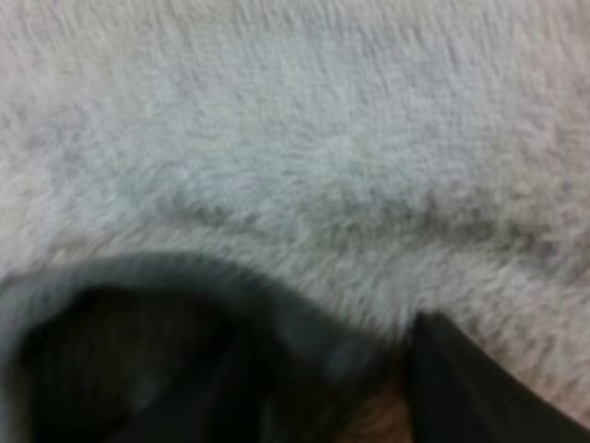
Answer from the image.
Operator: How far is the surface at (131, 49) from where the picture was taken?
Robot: 13.1 centimetres.
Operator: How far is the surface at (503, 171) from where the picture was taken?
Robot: 11.2 centimetres.
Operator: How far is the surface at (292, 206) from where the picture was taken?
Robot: 11.4 centimetres.
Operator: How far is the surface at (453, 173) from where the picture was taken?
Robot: 11.0 centimetres.
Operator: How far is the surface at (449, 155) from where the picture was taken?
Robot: 11.0 centimetres.
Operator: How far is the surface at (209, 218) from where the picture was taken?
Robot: 11.7 centimetres.
